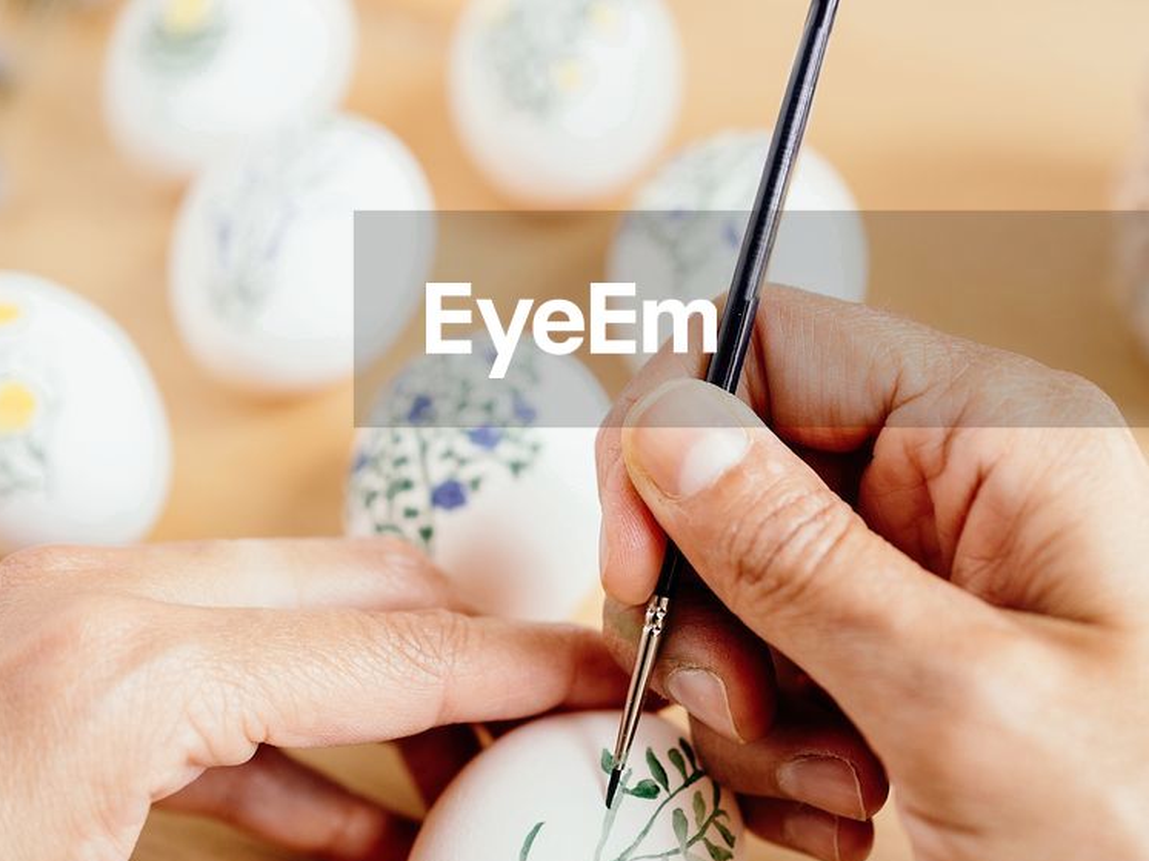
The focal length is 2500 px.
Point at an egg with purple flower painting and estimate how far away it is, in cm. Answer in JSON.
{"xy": [302, 255], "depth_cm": 41.9}
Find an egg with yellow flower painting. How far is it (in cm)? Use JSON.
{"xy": [228, 49], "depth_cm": 45.4}
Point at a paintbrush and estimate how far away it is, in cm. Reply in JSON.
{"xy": [779, 162], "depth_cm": 33.6}
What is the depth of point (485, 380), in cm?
39.9
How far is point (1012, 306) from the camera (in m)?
0.458
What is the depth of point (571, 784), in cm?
35.1
